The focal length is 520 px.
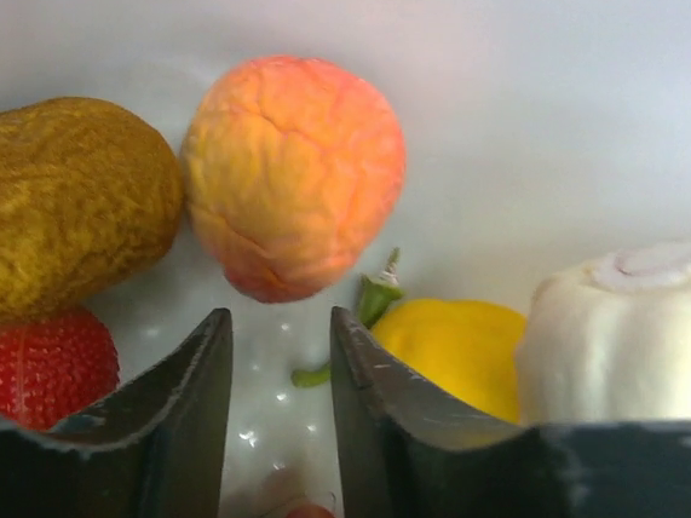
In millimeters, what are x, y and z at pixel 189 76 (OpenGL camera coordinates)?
(-53, 61, -171)

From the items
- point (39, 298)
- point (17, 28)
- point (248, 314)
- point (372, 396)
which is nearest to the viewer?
point (372, 396)

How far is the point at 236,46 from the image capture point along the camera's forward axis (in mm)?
168

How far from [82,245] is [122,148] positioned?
0.027m

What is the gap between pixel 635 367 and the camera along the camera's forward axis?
0.321ft

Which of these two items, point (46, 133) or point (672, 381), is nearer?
point (672, 381)

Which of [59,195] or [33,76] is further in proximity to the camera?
[33,76]

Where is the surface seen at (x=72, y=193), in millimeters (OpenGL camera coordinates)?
(-61, 15, -111)

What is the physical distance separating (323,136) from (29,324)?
3.27 inches

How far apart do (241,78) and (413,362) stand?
0.094m

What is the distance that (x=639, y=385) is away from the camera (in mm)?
96

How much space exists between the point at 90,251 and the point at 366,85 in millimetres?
82

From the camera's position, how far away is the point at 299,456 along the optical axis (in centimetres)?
18.4

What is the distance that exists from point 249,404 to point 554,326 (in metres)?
0.104

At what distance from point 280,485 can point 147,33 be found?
15.9 cm

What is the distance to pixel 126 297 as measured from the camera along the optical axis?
15.3 centimetres

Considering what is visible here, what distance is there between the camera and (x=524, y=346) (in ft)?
0.399

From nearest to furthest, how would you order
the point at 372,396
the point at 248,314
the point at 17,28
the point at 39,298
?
1. the point at 372,396
2. the point at 39,298
3. the point at 17,28
4. the point at 248,314

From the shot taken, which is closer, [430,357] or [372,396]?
[372,396]

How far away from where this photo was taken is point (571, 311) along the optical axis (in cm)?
11.2

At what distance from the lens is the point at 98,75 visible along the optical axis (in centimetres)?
15.6

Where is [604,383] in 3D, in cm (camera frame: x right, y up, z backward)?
(4.7, -2.3, -10.1)

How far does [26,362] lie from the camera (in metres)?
0.112
